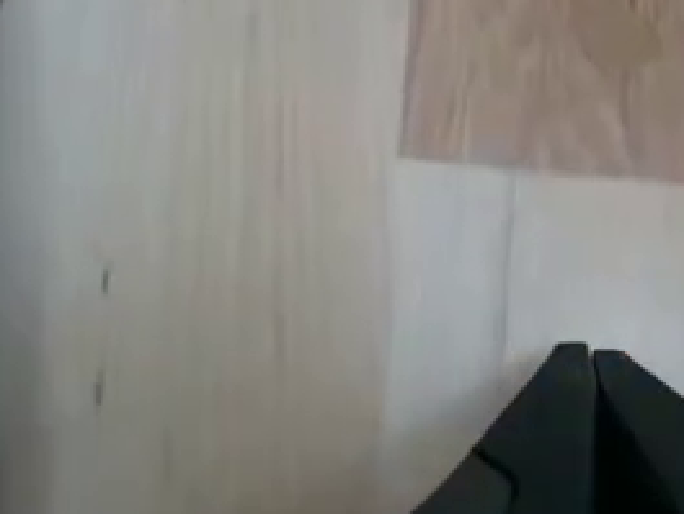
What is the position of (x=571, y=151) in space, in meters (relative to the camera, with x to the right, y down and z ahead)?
(0.029, -0.013, 0.104)

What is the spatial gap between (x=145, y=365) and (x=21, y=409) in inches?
0.50

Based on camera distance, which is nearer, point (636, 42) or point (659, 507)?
point (659, 507)

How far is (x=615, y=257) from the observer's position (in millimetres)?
101

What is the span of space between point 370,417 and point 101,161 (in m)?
0.04

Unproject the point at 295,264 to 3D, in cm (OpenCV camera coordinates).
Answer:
(-0.5, 0.1, 10.0)

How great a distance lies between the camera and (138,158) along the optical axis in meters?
0.10

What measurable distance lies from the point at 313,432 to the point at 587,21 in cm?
6.2

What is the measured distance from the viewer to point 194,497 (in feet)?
0.31

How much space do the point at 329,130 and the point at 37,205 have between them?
0.03 meters

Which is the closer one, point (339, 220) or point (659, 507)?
point (659, 507)

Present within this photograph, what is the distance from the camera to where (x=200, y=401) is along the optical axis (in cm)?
9.6

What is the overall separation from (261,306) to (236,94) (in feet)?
0.08

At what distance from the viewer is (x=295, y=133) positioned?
10.2 centimetres

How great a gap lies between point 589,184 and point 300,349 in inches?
1.61

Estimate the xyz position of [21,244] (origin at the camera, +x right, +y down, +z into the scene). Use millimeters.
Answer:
(-34, -1, 99)

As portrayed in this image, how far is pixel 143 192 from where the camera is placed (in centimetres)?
10.0

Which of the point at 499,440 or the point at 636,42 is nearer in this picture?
the point at 499,440

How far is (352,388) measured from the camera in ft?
0.32

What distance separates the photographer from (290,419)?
9.6cm

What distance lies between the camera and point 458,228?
4.01 inches
